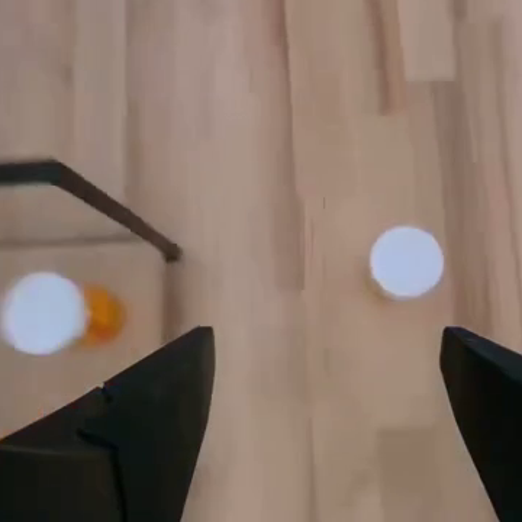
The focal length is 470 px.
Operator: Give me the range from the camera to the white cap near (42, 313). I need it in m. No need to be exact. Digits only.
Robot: 0.26
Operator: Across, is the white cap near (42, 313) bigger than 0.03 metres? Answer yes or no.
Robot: yes
